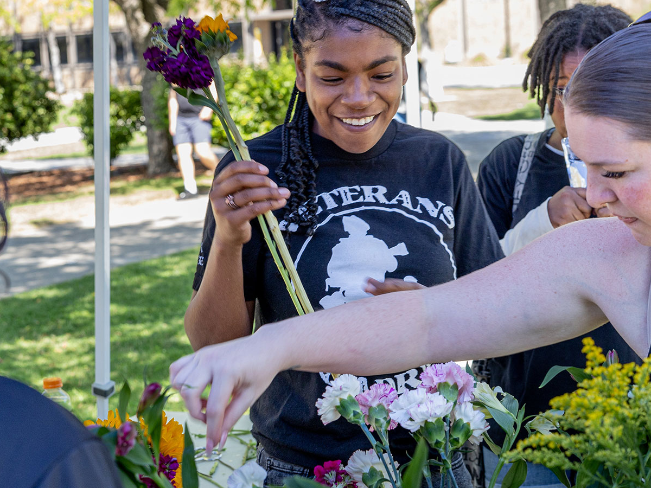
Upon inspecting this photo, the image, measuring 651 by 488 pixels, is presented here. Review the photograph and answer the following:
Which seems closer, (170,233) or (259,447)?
(259,447)

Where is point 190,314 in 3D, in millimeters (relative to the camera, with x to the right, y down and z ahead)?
(-294, 154, 1794)

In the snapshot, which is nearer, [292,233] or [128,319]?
[292,233]

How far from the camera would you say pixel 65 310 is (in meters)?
5.88

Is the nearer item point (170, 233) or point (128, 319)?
point (128, 319)

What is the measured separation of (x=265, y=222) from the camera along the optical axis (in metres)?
1.52

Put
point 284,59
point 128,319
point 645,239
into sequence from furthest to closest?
point 284,59
point 128,319
point 645,239

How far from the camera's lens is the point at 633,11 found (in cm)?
3299

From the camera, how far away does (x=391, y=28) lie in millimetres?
1803

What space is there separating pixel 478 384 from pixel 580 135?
0.44m

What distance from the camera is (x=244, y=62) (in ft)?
42.4

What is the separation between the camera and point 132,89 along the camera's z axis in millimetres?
13308

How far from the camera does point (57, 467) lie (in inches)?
30.5

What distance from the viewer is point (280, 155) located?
184 cm

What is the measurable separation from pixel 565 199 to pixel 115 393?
297cm

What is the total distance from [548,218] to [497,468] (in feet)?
3.54

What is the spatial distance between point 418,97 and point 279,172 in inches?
197

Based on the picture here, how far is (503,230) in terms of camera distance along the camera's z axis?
2436mm

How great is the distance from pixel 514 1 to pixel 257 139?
37.4 m

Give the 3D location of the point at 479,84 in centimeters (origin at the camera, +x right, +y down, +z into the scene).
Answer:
(495, -515, 2699)

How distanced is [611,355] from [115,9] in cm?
1916

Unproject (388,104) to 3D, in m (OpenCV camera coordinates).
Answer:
(0.14, -0.31, 1.84)

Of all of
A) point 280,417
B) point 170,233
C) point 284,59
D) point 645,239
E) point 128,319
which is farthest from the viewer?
point 284,59
